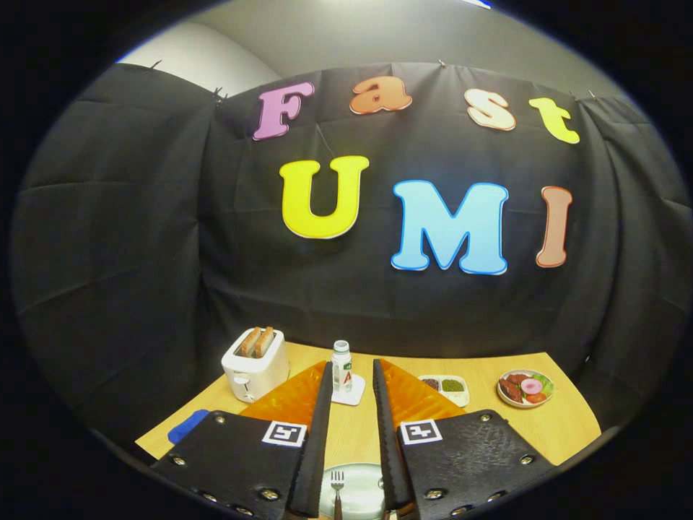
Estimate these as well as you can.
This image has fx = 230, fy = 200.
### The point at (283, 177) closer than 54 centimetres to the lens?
no

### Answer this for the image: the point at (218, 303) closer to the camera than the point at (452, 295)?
no

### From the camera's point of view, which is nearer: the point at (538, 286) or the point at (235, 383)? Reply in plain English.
It looks like the point at (235, 383) is nearer.

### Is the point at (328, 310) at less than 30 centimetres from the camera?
no

